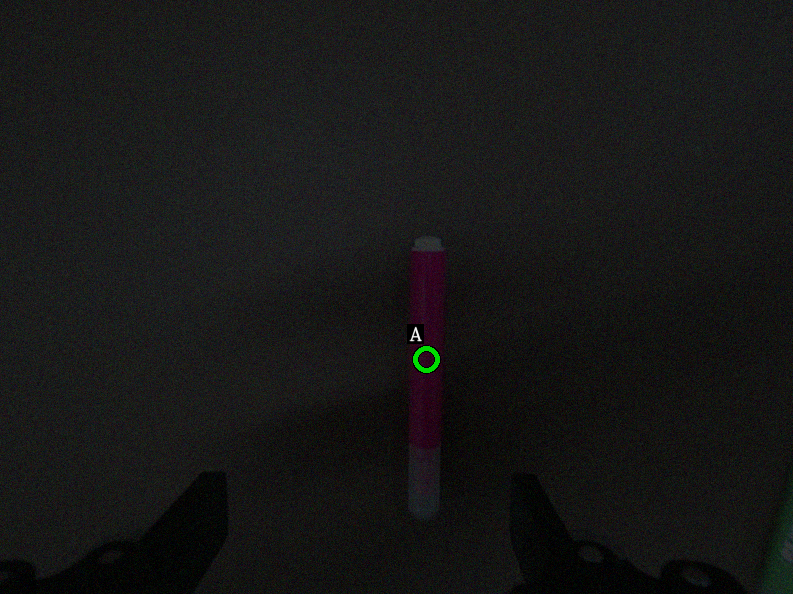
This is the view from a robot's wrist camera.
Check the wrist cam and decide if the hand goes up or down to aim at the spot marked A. up
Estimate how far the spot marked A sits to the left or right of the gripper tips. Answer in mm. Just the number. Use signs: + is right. 22
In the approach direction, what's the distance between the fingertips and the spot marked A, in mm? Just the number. 54
